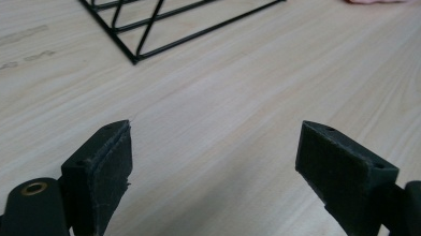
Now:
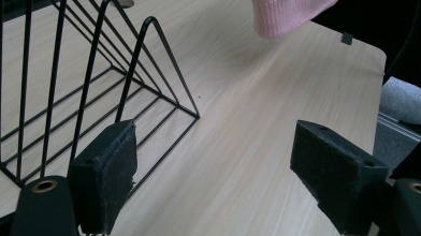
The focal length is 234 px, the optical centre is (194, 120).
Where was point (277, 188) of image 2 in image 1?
[373, 91]
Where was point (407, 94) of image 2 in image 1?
out of view
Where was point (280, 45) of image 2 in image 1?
out of view
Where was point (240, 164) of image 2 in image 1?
[328, 55]
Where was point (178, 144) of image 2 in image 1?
[257, 15]
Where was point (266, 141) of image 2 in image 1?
[364, 45]
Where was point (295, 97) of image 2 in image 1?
[406, 19]
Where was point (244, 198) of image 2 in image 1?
[330, 87]
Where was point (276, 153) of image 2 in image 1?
[375, 60]
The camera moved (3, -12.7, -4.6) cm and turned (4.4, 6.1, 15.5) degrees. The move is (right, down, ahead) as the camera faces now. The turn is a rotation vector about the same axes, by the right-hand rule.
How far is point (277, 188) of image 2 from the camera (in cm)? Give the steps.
Match in image 1: (373, 91)
Lens distortion: small
Corrected for the turn = (373, 91) rotated by (-4.4, -6.1, -15.5) degrees = (324, 71)
Disparity in y = 71 − 188 = -117 px
Pixels from centre = 71 − 120 = -49 px
Depth = (focal length × move down − pixels from centre × move ahead) ÷ disparity = (234 × (-12.7) − (-49) × (-4.6)) ÷ (-117) = (-2971.8 − 225.4) ÷ (-117) = -3197.2 ÷ (-117) = 27.3 cm
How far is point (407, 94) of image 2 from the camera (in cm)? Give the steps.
Match in image 1: out of view, so can't triangulate
Estimated depth ≈ 138.8 cm
